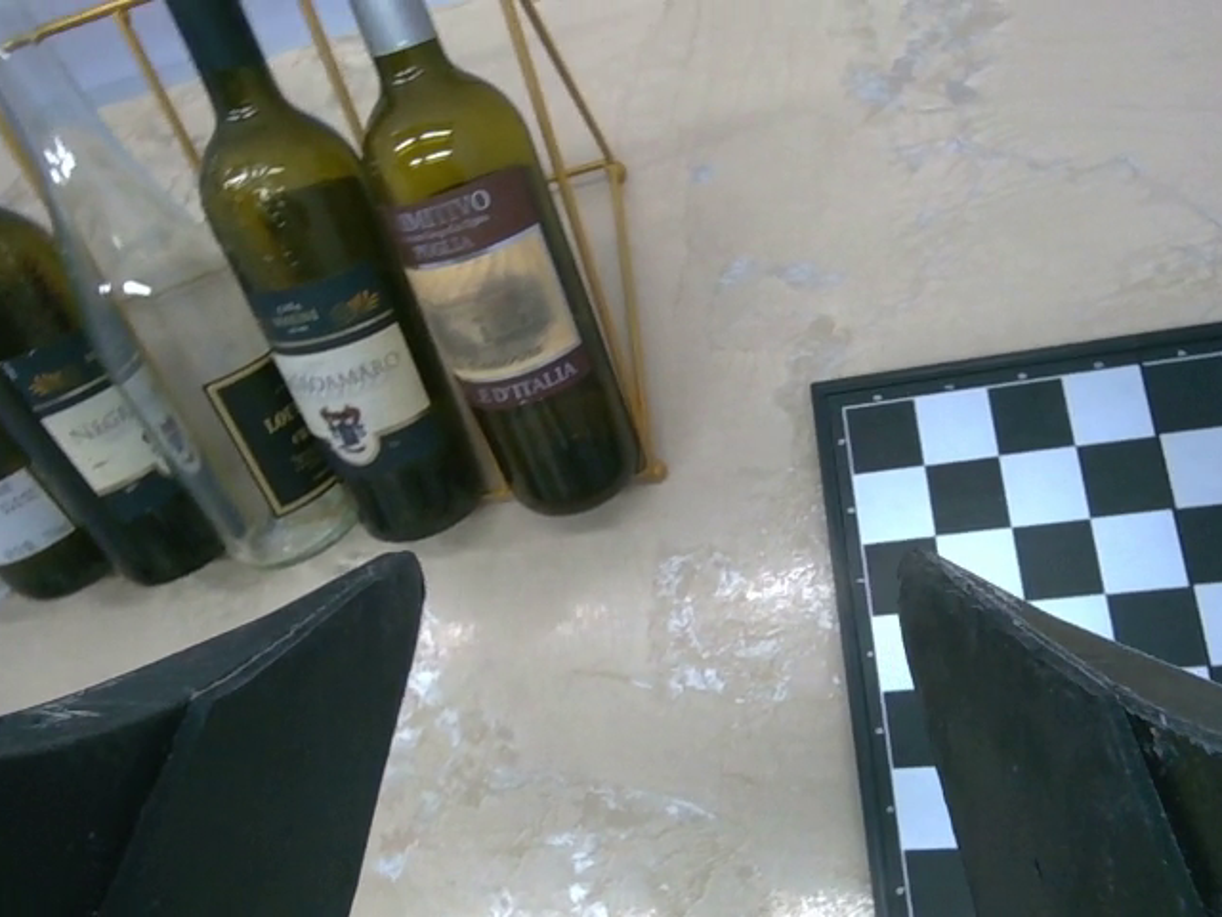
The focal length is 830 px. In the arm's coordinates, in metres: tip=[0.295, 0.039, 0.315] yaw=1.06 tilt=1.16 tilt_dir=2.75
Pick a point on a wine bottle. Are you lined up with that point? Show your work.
Wine bottle: at (453, 163)
Spot straight below the gripper: (816, 703)
Error right in the image ≈ -0.115 m
Error up in the image ≈ 0.203 m
Image right, in the arm's axes = (cos(yaw), sin(yaw)) = (cos(1.06), sin(1.06)) = (0.489, 0.872)
Image up, in the arm's axes = (-sin(yaw), cos(yaw)) = (-0.872, 0.489)
Move = error right × image right + error up × image up = -0.115 × (0.489, 0.872) + 0.203 × (-0.872, 0.489) = (-0.233, -0.001) m
New position = tip + move = (0.295, 0.039) + (-0.233, -0.001) = (0.062, 0.038) m
Distance to move = √((-0.233)² + (-0.001)²) = 0.233 m
Lined up (within 0.02 m)? 0.233 ≥ 0.02, so no
